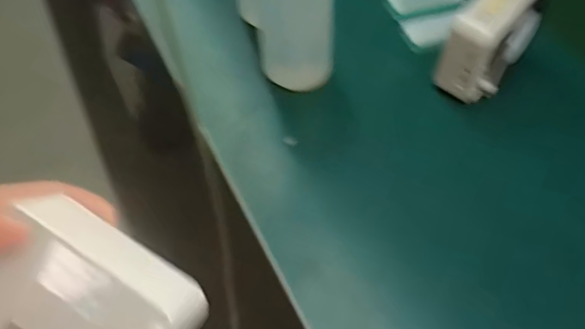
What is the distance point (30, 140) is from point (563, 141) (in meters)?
1.538

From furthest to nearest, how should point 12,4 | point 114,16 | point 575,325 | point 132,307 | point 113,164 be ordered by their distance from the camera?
point 12,4 > point 113,164 > point 114,16 > point 575,325 > point 132,307

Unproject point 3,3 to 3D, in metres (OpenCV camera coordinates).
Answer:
(-1.109, -0.619, 2.145)

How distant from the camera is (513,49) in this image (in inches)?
21.30

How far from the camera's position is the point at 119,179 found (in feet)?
5.073

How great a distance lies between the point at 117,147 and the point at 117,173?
0.083 m

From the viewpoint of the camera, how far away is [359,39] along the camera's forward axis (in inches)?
30.52

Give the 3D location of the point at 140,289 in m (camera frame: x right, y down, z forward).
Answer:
(-0.082, 0.069, 0.290)

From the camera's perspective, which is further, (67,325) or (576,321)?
(576,321)

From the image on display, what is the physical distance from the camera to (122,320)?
291 millimetres

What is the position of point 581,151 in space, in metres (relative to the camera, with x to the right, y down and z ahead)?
(0.345, -0.016, 0.595)

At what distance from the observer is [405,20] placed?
0.620 metres

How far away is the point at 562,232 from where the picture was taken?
0.586m

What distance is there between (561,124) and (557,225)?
12.6 centimetres

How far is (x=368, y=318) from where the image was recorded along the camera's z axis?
694 mm

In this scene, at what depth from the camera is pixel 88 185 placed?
1.621 meters

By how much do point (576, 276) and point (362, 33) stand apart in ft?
1.458

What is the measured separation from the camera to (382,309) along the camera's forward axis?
2.271 ft

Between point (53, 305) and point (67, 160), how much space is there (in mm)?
1461

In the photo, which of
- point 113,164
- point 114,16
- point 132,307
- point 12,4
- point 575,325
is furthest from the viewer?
point 12,4

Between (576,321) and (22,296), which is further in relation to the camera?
(576,321)

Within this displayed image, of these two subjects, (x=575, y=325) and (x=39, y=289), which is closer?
(x=39, y=289)

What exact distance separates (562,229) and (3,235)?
0.557m
